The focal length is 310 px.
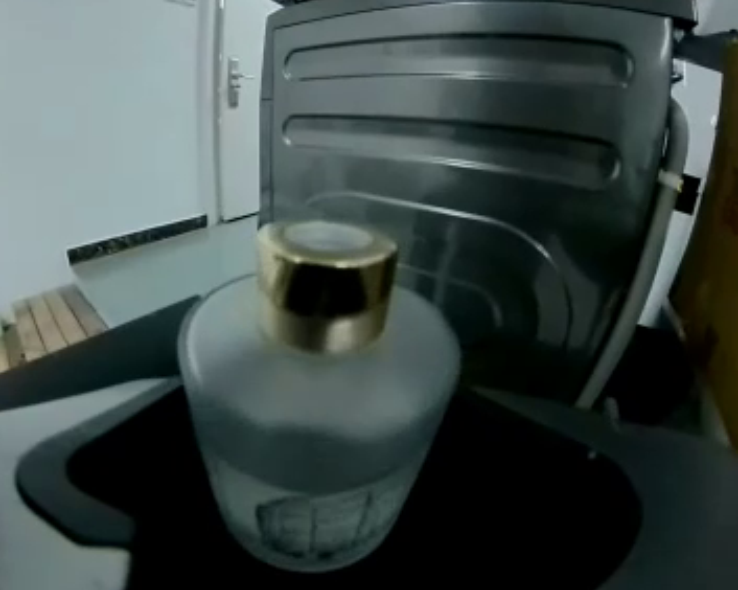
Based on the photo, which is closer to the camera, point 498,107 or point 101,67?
point 498,107

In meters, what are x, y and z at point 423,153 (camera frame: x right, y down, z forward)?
(0.064, -0.154, 0.328)

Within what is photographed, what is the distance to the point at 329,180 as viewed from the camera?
1.302ft

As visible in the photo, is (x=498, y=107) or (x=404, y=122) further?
(x=404, y=122)

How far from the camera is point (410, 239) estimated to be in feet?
1.242

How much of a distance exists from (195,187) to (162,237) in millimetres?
387

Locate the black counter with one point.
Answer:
(561, 532)

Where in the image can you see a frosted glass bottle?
(320,429)

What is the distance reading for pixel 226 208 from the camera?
6.377 feet

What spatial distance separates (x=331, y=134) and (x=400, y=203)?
0.128m

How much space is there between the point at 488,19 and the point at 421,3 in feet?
0.249

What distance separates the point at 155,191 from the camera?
148.3cm

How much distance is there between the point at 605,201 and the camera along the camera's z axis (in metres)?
0.266

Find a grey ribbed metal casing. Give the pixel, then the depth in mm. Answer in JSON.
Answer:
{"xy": [456, 17], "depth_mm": 245}

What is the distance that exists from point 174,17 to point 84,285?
1.525 metres

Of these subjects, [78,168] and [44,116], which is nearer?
[44,116]

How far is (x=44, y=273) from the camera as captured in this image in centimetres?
108.3

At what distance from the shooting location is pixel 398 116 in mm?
320

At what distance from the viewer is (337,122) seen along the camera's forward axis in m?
0.355

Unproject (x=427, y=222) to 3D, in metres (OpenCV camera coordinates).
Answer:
(0.069, -0.082, 0.360)
